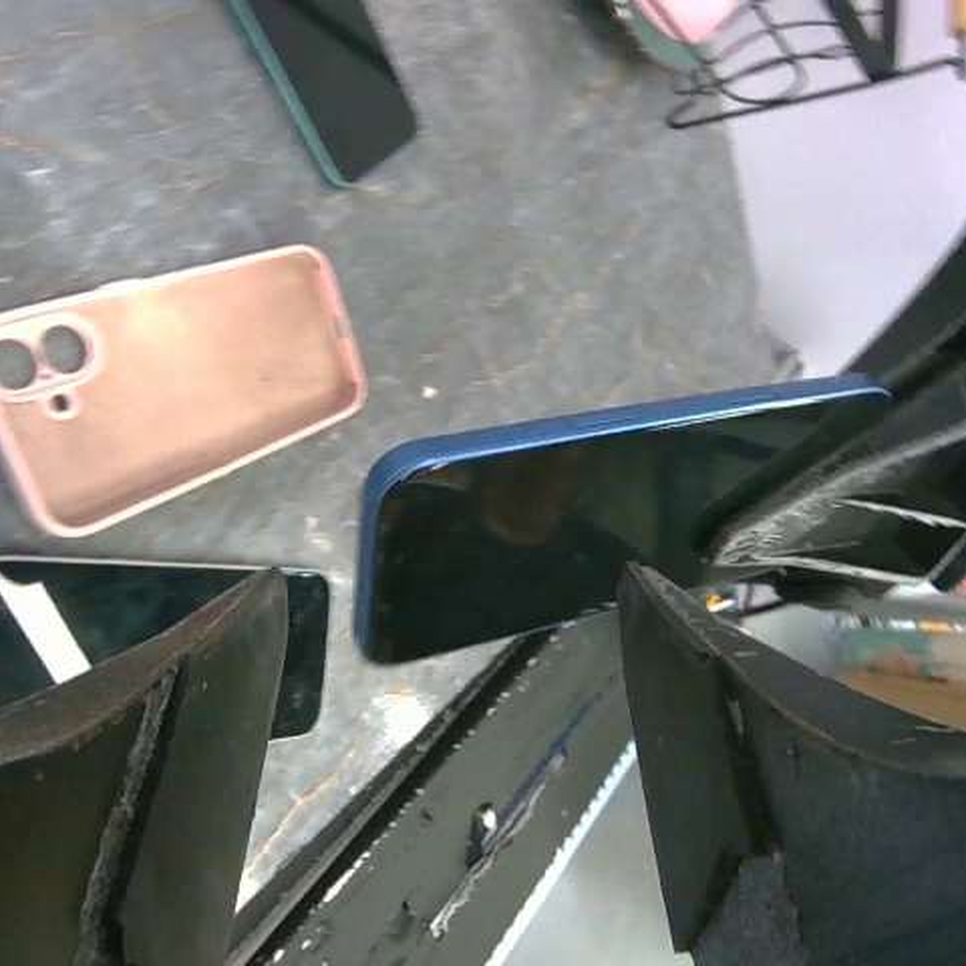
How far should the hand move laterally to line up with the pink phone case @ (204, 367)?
3.8 inches to the left
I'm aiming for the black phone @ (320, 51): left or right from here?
left
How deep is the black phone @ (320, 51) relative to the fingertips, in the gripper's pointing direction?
11.4 inches
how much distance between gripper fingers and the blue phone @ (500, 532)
1.2 inches
